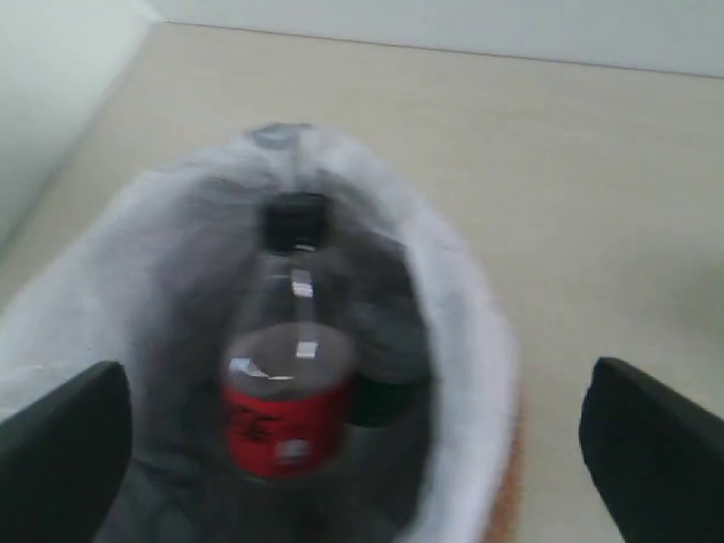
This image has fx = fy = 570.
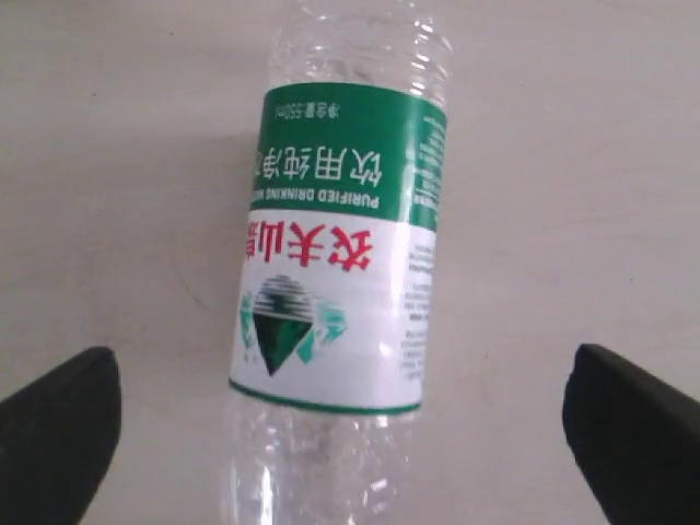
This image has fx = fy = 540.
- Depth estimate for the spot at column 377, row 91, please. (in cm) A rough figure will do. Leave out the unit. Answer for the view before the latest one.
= 57
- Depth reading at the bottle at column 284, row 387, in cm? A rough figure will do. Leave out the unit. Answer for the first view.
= 26
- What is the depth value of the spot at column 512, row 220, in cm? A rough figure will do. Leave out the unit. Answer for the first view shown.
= 46
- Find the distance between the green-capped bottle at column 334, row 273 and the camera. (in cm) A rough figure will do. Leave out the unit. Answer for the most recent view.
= 15
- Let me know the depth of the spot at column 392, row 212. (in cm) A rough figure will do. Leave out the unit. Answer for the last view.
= 15
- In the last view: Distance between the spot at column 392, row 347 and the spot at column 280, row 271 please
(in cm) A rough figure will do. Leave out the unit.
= 4
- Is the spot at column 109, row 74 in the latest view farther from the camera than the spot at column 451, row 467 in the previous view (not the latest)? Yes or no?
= yes
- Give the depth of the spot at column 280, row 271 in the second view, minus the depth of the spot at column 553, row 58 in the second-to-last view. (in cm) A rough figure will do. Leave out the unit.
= -35
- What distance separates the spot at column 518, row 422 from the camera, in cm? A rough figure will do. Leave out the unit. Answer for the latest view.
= 21
